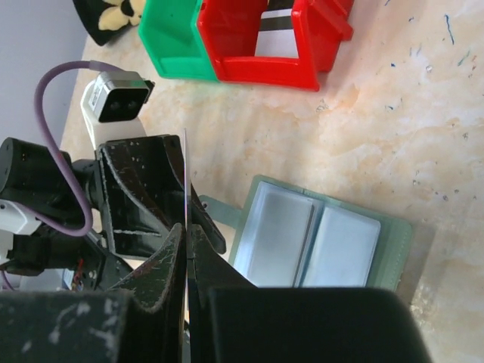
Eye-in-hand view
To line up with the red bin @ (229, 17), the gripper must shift right.
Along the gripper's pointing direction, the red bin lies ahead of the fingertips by 26 cm.
